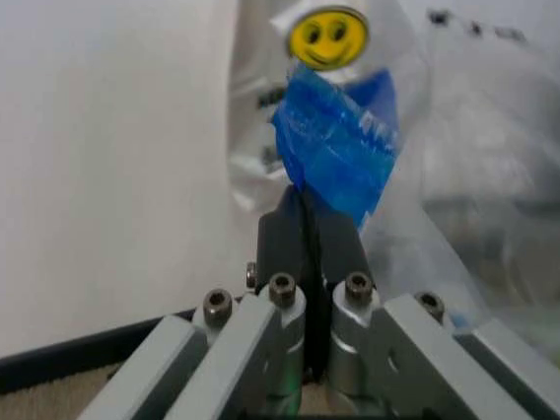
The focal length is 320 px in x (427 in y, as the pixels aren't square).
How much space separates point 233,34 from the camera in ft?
1.226

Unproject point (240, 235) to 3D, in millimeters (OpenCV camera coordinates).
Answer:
(-65, 31, 521)

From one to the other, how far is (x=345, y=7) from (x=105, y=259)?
43.8cm

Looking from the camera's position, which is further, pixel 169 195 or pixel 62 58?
pixel 169 195

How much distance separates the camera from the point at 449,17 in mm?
507

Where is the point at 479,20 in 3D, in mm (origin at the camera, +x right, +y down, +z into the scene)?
(328, -234, 525)

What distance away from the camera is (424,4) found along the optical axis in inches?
19.22

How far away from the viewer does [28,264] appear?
17.29 inches

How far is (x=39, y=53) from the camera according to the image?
0.367m

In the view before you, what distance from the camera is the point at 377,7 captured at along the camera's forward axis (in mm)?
423

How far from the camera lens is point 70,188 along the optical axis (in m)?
0.424

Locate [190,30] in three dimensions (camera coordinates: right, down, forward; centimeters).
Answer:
(-11.5, -17.5, 40.7)

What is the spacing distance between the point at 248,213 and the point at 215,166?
0.081 m

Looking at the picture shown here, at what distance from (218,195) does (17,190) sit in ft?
0.865

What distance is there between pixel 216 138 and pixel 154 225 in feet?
0.447

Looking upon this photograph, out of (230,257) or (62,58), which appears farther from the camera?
(230,257)

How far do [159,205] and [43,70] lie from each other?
18.7cm

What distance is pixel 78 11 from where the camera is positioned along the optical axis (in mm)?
366

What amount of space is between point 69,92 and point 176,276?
0.248m

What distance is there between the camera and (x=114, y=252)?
0.470 metres
